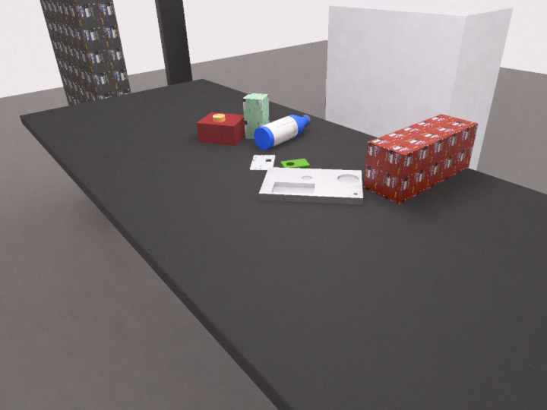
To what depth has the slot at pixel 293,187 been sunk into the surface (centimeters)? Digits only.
1.1
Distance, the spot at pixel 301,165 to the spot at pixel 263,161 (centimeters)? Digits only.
10.4
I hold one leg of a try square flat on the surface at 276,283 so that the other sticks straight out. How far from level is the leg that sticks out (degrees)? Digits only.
90
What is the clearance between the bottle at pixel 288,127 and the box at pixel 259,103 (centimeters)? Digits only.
1.2
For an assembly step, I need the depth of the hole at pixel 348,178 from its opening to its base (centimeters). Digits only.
0.6
